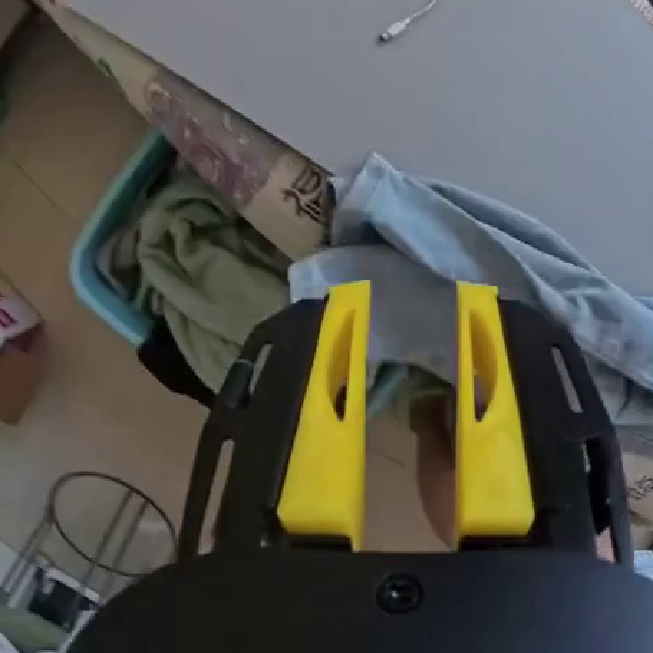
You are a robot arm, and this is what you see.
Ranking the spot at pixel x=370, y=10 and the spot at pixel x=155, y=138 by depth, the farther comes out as the spot at pixel x=155, y=138.
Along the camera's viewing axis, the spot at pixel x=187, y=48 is thirty-five centimetres out.
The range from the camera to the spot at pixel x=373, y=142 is thirty-eight centimetres.
